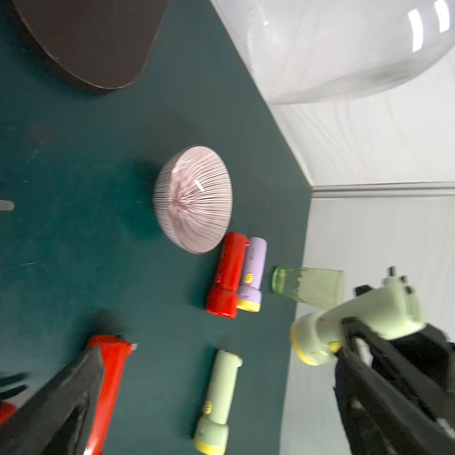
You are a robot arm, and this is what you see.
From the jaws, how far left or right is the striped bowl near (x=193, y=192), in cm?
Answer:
Left: 3.2 centimeters.
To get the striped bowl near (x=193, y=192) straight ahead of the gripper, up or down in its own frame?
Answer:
Down.
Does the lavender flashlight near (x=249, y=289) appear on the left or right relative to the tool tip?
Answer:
Right.
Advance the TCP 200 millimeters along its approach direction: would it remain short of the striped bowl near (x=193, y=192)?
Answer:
Yes.
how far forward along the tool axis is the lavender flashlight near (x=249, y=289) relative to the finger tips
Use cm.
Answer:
27.2 centimeters.
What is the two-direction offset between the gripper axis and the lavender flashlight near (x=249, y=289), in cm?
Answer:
Right: 5.2 centimeters, down: 20.5 centimeters.
